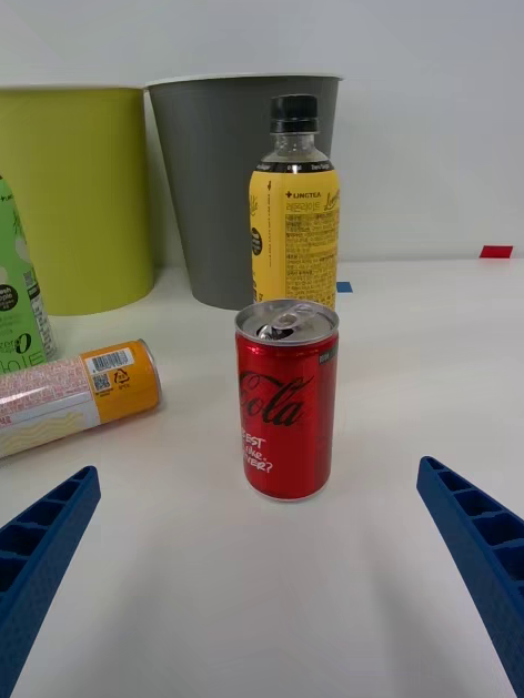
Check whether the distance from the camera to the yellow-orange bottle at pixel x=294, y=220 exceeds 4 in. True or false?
True.
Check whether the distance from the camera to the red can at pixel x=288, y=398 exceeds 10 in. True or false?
False.
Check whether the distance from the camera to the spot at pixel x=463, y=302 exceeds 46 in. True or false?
False.
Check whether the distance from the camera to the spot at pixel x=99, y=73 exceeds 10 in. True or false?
True.
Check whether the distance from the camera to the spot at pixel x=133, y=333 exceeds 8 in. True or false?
True.
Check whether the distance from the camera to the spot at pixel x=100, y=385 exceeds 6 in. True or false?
True.
